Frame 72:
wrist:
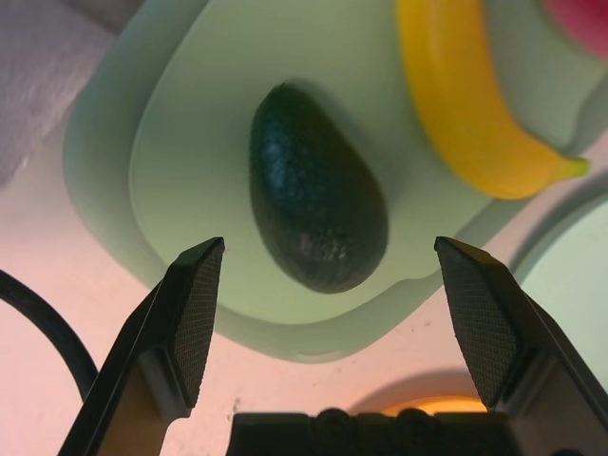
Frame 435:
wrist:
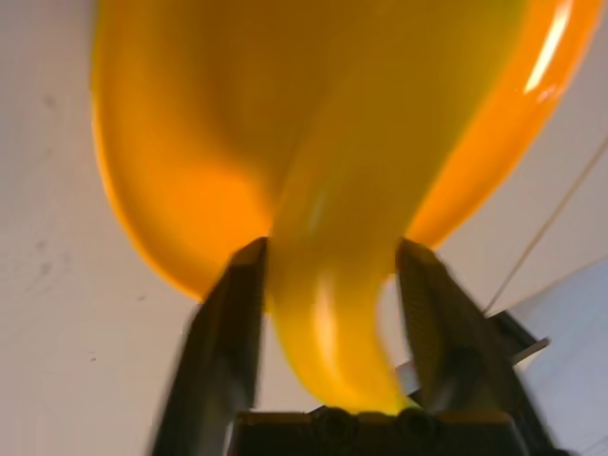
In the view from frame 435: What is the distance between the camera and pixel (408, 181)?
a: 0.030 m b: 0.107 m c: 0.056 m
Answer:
b
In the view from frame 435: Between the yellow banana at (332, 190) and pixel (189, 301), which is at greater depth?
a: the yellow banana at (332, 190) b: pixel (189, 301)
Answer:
b
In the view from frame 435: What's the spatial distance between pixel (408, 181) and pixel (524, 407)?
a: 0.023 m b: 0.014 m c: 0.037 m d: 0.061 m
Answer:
d
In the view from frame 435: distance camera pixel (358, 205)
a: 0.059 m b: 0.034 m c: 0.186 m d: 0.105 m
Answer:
d
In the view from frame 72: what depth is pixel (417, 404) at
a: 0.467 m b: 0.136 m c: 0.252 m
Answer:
c
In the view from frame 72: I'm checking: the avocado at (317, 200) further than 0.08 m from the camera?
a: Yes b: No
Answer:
a
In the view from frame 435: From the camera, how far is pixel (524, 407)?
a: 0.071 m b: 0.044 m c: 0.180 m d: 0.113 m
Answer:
a
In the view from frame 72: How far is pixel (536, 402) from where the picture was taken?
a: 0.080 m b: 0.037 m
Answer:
a
